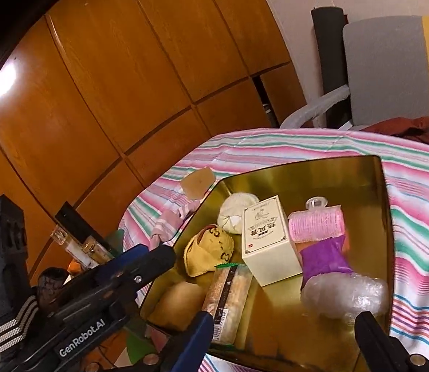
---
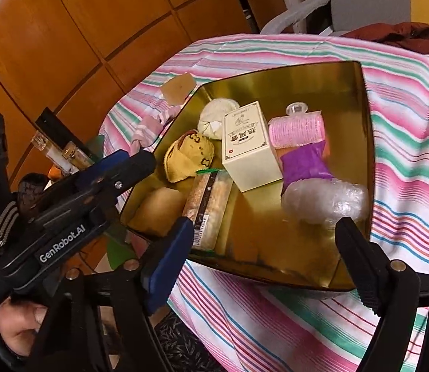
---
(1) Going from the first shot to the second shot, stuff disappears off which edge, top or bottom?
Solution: top
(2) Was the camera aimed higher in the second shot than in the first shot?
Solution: no
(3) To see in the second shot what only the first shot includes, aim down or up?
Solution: up
